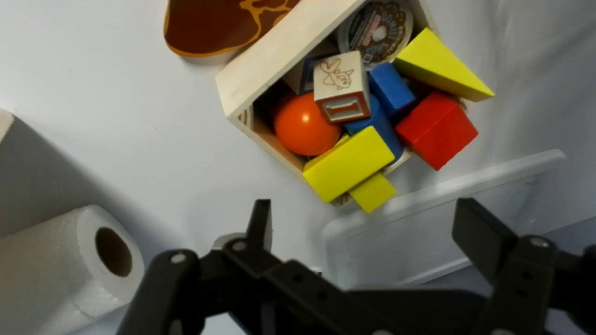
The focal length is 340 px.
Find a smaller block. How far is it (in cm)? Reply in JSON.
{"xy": [372, 192], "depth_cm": 25.8}
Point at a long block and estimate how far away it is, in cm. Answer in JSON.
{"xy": [349, 163], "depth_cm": 23.4}
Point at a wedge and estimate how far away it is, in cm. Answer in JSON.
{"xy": [440, 64], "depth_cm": 20.5}
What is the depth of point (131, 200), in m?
0.292
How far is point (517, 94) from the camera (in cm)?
34.8
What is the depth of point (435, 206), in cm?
41.8
